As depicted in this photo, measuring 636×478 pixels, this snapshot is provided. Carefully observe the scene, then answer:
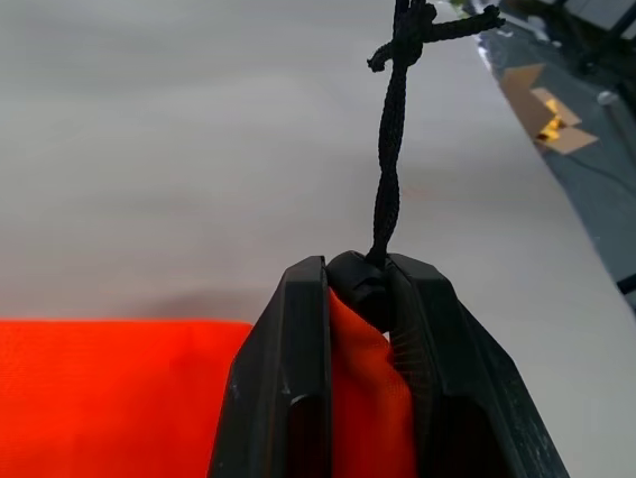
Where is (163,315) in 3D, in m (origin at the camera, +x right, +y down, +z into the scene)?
(-0.042, 0.021, 0.120)

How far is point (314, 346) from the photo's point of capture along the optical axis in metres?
0.067

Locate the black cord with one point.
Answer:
[389, 181]

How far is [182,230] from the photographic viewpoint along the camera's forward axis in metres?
0.139

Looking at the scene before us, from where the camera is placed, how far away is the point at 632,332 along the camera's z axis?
0.597 feet

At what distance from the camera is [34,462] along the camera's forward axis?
0.092 m

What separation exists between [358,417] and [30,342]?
85 mm

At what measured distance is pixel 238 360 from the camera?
0.070 meters

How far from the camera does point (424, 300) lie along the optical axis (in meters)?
0.076

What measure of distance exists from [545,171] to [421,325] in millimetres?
206

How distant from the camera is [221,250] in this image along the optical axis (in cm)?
13.9

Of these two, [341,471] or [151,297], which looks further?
[151,297]

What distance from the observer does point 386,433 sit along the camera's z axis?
0.066 meters

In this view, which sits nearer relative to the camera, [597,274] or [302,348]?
[302,348]

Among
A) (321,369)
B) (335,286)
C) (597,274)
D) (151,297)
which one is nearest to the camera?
(321,369)

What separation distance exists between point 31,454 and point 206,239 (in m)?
0.071

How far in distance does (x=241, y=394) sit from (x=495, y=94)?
0.268 m

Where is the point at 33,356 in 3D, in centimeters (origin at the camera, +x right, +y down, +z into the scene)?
(-6.9, 2.8, 10.5)
